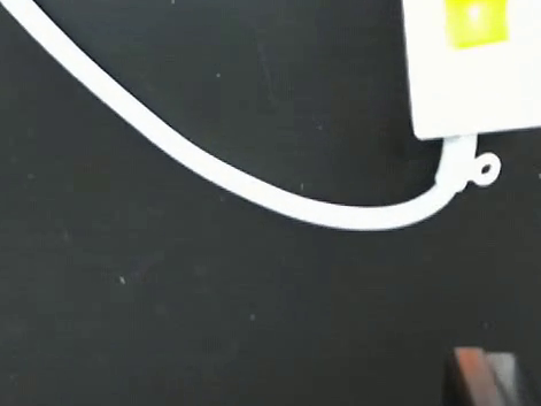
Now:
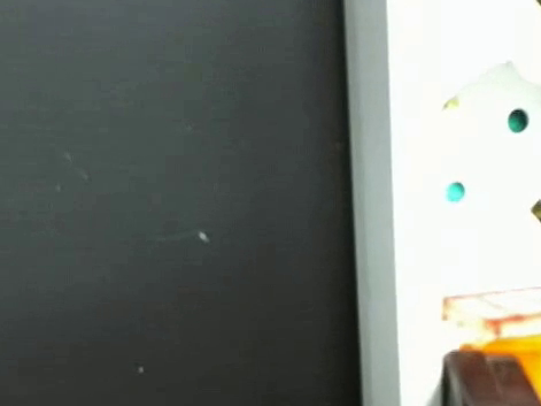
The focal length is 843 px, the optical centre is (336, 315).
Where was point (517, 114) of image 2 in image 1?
out of view
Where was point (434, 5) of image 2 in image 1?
out of view
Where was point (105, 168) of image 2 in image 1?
out of view
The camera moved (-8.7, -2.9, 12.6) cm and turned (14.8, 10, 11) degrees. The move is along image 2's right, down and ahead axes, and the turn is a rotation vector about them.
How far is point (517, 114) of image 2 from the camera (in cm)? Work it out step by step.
Match in image 1: out of view, so can't triangulate
Estimated depth ≈ 17.3 cm
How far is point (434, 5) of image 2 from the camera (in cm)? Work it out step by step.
Match in image 1: out of view, so can't triangulate
Estimated depth ≈ 15.9 cm
